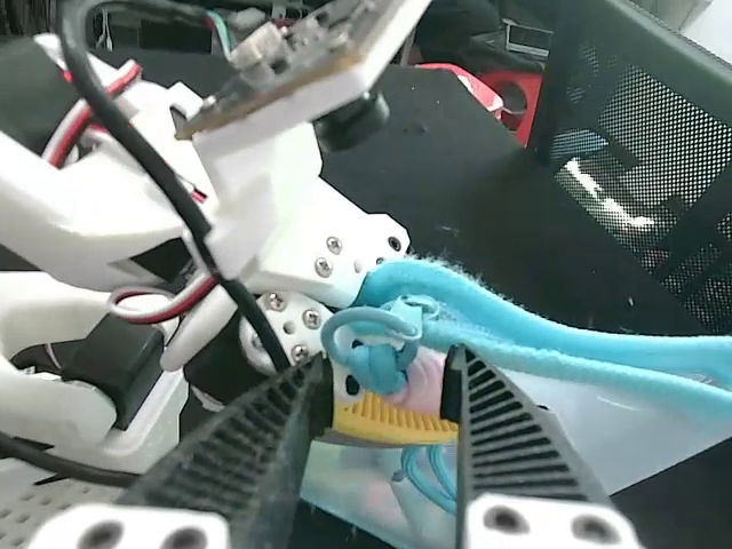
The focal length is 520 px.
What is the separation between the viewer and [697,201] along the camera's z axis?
505mm

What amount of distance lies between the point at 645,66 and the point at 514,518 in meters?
0.543

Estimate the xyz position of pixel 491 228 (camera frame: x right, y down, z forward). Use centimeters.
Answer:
(12.3, -3.9, 48.6)

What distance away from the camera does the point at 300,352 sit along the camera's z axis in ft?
0.423

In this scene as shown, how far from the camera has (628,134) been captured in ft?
1.787

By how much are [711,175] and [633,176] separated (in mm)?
78

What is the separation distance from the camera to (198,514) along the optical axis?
0.262ft

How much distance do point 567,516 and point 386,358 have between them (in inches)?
3.10

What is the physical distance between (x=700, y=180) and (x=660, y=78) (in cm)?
10.4

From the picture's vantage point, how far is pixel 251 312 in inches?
4.44

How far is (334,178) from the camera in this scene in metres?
0.481

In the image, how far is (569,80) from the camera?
22.97 inches

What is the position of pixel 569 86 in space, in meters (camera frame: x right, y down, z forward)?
(0.235, -0.206, 0.586)

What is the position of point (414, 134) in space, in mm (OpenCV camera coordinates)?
(60, -146, 562)

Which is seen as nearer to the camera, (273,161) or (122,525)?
(122,525)

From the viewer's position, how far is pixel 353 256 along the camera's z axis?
0.508 feet

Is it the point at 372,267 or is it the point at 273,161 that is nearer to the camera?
the point at 273,161

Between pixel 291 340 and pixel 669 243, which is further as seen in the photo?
pixel 669 243

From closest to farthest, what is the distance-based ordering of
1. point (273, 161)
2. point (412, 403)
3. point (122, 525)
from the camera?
1. point (122, 525)
2. point (273, 161)
3. point (412, 403)

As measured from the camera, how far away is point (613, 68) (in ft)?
1.759

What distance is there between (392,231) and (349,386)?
2.18 inches

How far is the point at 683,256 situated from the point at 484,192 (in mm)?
211

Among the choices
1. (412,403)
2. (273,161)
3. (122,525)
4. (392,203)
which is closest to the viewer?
(122,525)
